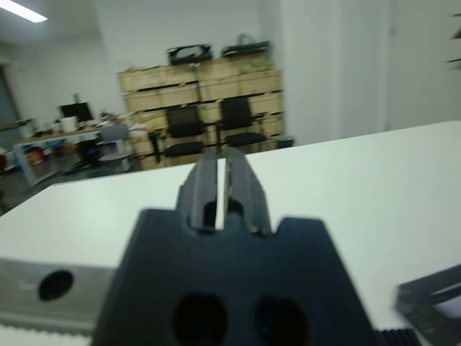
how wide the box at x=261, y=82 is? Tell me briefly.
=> Around 0.24 metres across.
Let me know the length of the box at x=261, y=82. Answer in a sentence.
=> It's about 0.51 metres long.
